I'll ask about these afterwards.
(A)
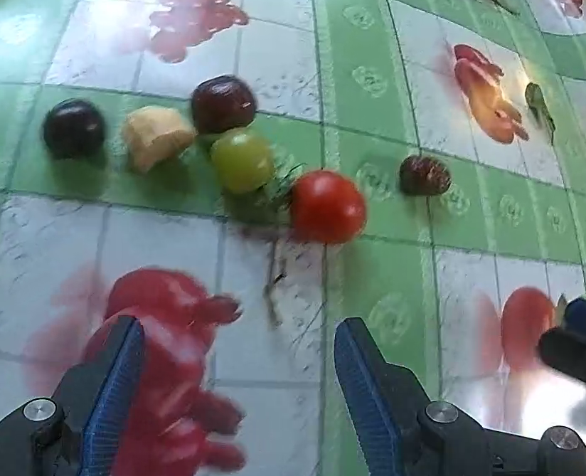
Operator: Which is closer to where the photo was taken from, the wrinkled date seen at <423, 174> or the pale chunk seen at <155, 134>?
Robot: pale chunk
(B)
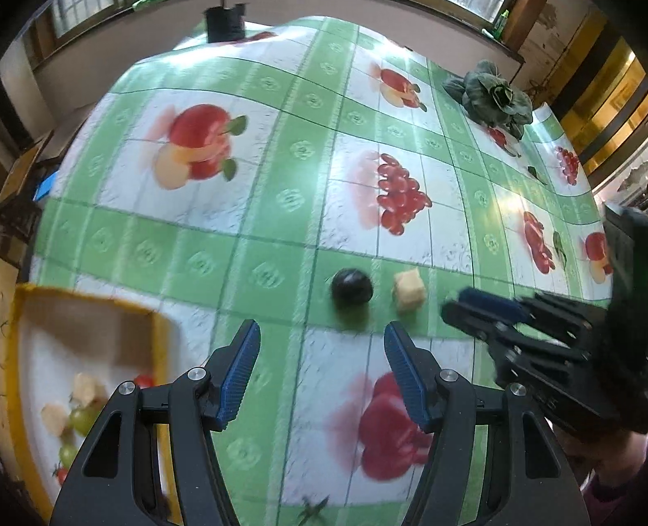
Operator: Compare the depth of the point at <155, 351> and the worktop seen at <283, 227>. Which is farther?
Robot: worktop seen at <283, 227>
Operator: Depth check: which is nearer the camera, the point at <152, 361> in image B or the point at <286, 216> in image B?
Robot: point at <152, 361> in image B
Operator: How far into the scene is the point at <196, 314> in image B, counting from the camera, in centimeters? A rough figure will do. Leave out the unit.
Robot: 16
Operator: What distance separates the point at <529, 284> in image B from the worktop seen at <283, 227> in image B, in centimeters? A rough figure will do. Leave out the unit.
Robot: 27
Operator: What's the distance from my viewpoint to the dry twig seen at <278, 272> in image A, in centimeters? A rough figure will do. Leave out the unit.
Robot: 19
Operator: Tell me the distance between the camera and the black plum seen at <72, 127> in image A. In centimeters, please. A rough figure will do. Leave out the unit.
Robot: 16
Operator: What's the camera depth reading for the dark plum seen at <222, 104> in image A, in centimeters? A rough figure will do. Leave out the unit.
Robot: 18
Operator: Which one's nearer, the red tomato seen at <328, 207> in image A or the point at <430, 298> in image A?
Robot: red tomato seen at <328, 207> in image A
